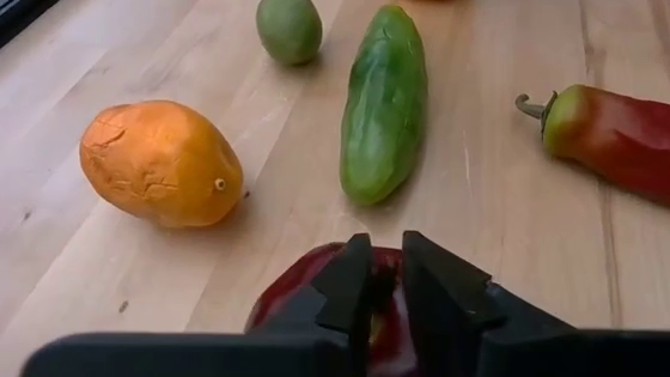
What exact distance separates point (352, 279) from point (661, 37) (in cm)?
31.3

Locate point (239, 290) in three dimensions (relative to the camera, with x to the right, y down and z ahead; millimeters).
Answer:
(-47, 50, 194)

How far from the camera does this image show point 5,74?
1.077 ft

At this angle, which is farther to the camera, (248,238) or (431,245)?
(248,238)

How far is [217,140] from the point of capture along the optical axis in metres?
0.192

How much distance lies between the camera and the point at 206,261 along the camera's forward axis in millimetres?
205

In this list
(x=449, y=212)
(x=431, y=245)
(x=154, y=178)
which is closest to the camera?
(x=431, y=245)

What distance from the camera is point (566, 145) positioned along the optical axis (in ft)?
0.649

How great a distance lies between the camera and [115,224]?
8.92 inches

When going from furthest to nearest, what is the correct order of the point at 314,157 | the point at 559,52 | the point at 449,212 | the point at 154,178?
1. the point at 559,52
2. the point at 314,157
3. the point at 449,212
4. the point at 154,178

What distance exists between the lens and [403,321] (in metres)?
0.101

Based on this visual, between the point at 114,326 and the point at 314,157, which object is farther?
the point at 314,157

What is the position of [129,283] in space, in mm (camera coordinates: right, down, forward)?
(-107, 49, 204)

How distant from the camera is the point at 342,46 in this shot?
0.973 feet

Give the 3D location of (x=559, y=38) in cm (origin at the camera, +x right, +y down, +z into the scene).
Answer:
(16.1, -10.7, 27.1)

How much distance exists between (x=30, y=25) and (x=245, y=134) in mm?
281

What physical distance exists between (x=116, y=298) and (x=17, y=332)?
1.94 inches

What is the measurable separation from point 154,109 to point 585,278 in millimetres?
219

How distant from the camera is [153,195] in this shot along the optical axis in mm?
179

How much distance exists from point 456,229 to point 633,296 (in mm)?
82

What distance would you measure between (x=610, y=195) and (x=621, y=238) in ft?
0.083

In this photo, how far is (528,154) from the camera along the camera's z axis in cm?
21.8

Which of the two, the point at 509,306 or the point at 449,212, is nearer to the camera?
the point at 509,306
